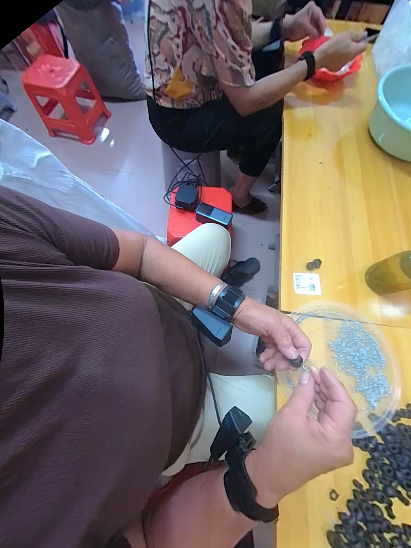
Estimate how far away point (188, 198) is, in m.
0.733
